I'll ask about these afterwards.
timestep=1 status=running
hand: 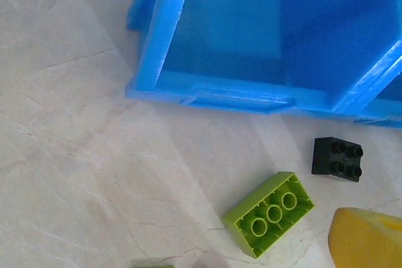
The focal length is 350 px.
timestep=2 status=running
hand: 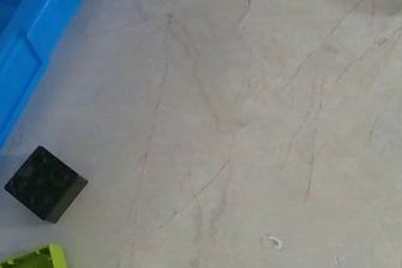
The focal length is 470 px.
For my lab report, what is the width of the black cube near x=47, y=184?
The black cube near x=47, y=184 is approximately 35 millimeters in width.
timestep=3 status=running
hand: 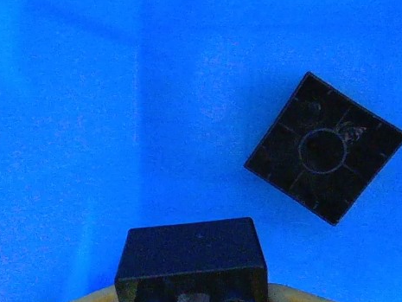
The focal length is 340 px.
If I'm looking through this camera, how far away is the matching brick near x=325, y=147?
By my estimate, the matching brick near x=325, y=147 is 99 millimeters from the camera.
